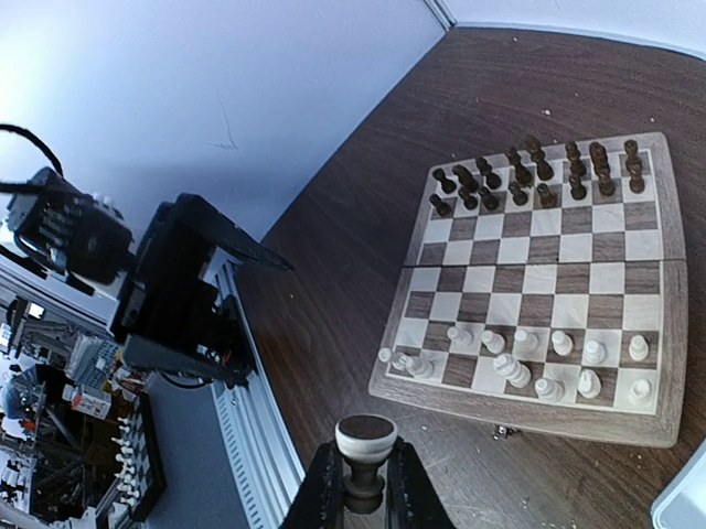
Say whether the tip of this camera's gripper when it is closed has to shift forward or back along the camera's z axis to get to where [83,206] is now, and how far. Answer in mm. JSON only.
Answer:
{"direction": "forward", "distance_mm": 58}

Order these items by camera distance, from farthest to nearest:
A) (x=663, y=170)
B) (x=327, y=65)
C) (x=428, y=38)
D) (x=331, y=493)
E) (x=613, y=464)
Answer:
1. (x=428, y=38)
2. (x=327, y=65)
3. (x=663, y=170)
4. (x=613, y=464)
5. (x=331, y=493)

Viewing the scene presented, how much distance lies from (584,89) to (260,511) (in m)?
0.681

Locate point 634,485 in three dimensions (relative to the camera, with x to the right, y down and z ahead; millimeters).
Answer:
(205, 167, 190)

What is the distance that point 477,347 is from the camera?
0.313 metres

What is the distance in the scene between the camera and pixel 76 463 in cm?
236.1

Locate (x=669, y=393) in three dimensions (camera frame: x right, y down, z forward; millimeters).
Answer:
(219, 94, 189)

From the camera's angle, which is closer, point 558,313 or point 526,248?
point 558,313

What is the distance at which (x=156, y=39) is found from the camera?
0.504 meters

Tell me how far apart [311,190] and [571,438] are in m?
0.583

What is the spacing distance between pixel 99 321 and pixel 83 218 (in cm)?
73.2

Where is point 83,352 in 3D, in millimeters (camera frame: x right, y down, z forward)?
(-724, 239, 782)

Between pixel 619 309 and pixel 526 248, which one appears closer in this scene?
pixel 619 309

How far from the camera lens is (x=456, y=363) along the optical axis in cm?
32.0

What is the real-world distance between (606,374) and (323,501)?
25.6 cm

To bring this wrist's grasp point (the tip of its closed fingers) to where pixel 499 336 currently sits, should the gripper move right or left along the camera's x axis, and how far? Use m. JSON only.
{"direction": "right", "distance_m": 0.115}

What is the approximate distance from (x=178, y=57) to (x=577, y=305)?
2.260 feet

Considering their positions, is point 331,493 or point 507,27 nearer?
point 331,493

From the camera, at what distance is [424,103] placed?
590mm

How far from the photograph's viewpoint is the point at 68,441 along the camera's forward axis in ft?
7.930

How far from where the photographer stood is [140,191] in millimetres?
621

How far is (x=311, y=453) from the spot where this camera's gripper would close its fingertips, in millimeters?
357

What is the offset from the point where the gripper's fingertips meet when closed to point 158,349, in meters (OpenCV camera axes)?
(-0.121, -0.002, 0.105)

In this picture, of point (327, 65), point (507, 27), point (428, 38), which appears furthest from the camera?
point (428, 38)

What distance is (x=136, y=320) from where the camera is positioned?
0.217 m

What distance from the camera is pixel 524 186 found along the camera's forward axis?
1.166 feet

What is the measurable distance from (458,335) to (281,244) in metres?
0.429
